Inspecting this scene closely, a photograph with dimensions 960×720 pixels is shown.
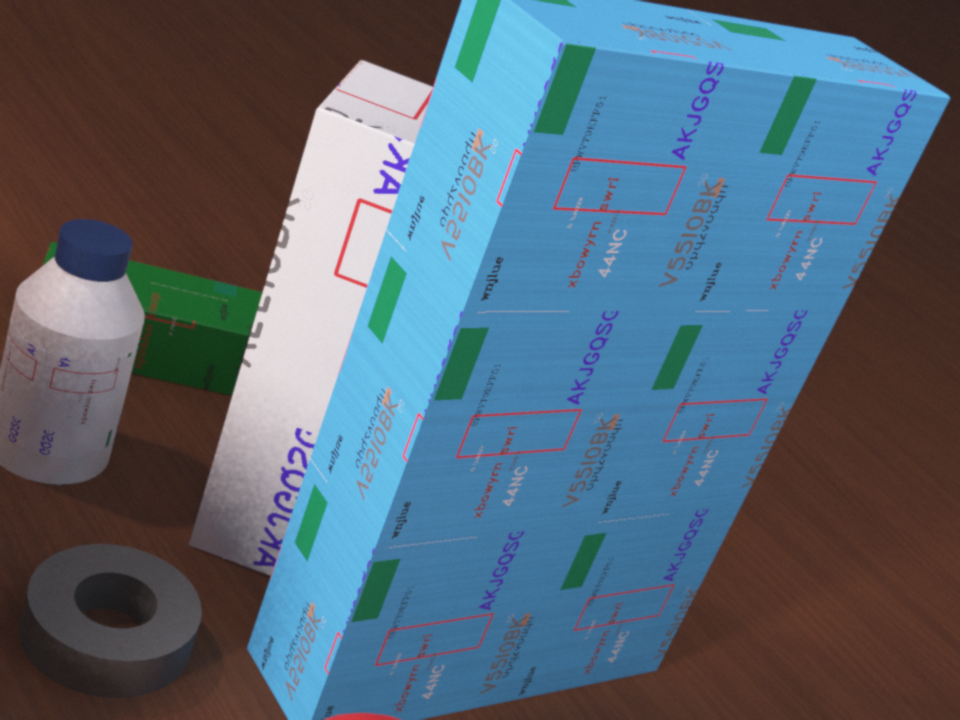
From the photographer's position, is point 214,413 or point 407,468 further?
point 214,413

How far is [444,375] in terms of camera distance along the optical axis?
475 mm

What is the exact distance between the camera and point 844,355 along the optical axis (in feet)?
3.461

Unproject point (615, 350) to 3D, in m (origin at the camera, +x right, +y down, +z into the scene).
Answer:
(0.048, -0.003, 0.513)

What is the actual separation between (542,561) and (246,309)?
0.254 meters

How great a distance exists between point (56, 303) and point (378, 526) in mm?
188

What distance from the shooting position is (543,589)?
576 millimetres

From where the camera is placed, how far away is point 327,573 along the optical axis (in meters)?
0.534

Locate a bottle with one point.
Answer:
(69, 357)

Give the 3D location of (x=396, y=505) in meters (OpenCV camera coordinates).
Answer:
(-0.029, 0.050, 0.500)

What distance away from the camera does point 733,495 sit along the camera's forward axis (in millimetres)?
610

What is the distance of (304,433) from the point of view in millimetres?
596

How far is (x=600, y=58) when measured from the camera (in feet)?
1.412

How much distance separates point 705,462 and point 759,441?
28 millimetres

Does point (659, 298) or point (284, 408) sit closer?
point (659, 298)

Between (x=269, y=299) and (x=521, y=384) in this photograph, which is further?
(x=269, y=299)

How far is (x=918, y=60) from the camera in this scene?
207.8 cm

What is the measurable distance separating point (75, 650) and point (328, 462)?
11.5 centimetres
